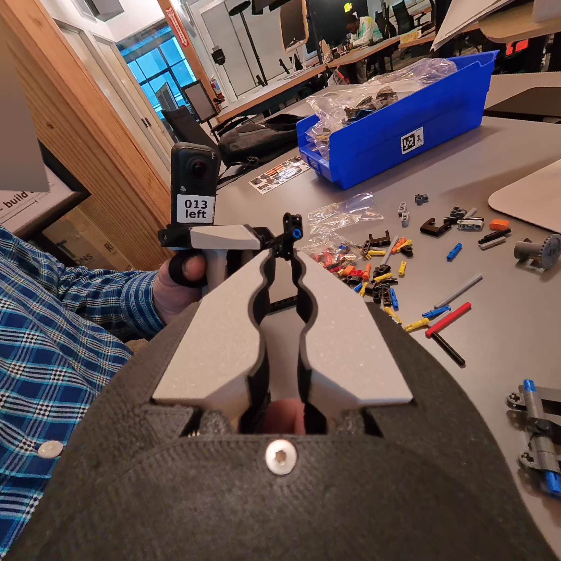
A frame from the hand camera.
**Need the farther of the spot at pixel x=460, y=368 and the spot at pixel x=429, y=277 from the camera.**
spot at pixel x=429, y=277

**Camera-to-spot at pixel x=260, y=301 range? Measure in centimetres. Roughly is fine.**
10

**Please determine whether the spot at pixel x=319, y=401 is closer to the camera than the spot at pixel x=423, y=200. Return a boolean.**
True

**I'd like the distance from the camera to the spot at pixel x=334, y=405. Measure in centimetres. Roughly is fine.**
7

**Checking: how far is the spot at pixel x=79, y=192 from the spot at pixel x=460, y=368? Measure in centimetres. Roughly is fine.**
73

**how far away is the spot at pixel x=79, y=192 from the camera in this shot
Measure in centimetres. Roughly is fine.**
57

**Quick check: how far is the spot at pixel x=334, y=405 from the spot at pixel x=260, y=301? Measure in centimetres. Roughly is fine.**
5

